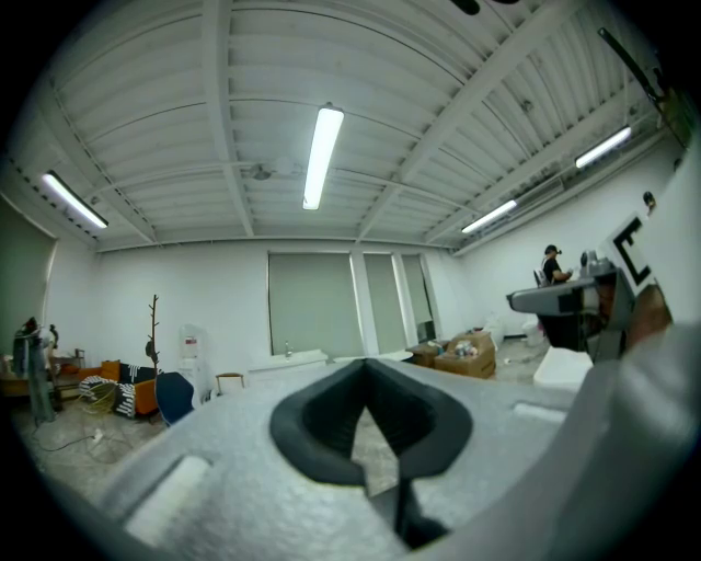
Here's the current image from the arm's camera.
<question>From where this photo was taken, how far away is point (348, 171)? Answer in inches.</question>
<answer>Around 61.1 inches.</answer>
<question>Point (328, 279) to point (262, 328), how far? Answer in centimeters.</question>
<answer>Roughly 137.9 centimeters in a straight line.</answer>
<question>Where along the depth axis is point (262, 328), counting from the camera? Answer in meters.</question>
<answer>Approximately 2.286 meters.</answer>
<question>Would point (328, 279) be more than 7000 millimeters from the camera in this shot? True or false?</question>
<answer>false</answer>
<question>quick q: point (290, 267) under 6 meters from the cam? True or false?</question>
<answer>true</answer>
